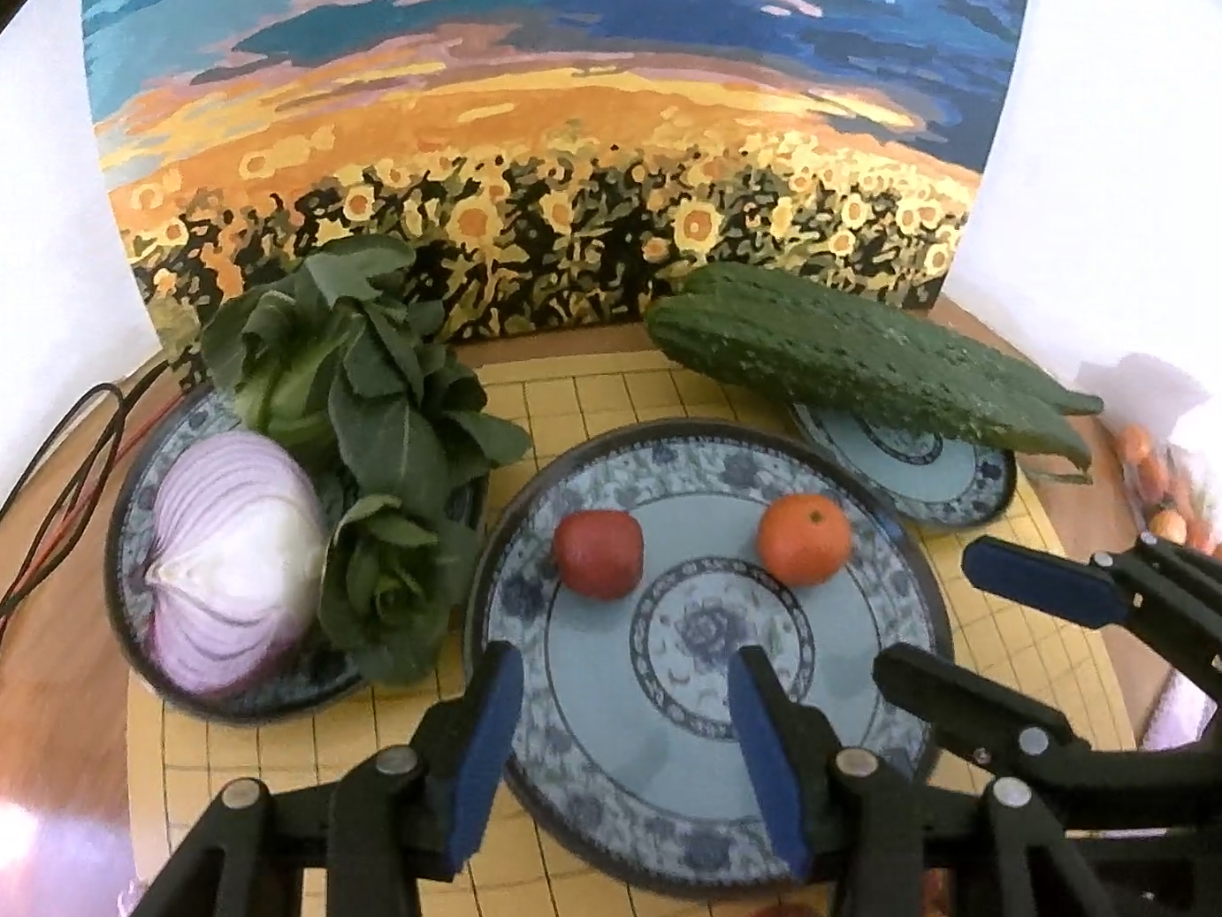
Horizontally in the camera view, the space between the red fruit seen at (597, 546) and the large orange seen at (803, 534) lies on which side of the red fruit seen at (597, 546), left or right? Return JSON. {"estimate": "right"}
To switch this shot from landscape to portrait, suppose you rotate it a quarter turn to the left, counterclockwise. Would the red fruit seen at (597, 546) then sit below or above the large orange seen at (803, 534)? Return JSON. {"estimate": "below"}
